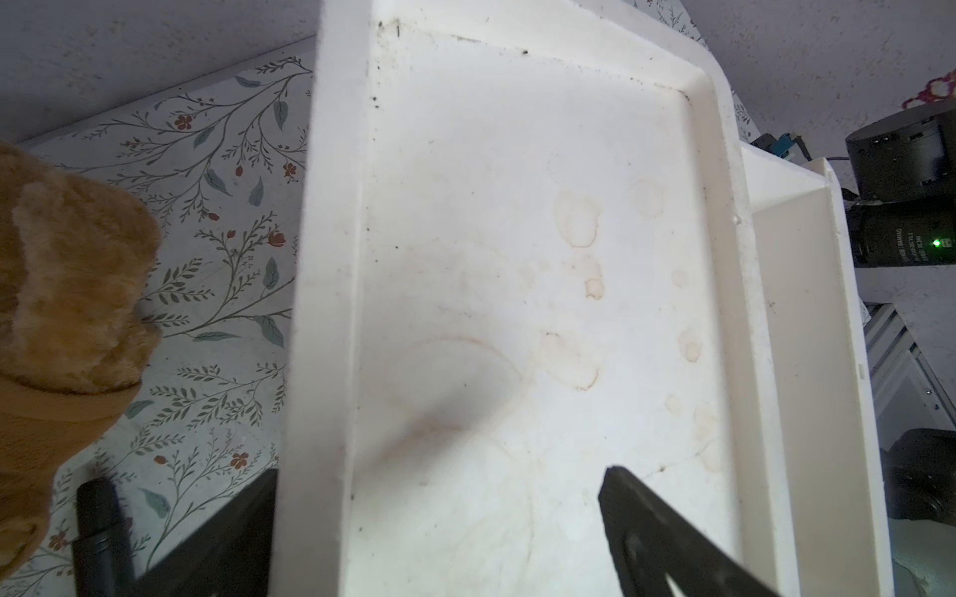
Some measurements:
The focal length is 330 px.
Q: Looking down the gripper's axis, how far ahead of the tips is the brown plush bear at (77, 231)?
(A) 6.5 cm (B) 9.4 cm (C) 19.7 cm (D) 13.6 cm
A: D
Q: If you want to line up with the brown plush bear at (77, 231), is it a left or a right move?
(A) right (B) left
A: B
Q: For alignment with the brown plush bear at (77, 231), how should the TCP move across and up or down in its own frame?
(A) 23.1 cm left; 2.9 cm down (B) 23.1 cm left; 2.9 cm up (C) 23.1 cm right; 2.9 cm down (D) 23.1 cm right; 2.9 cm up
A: B
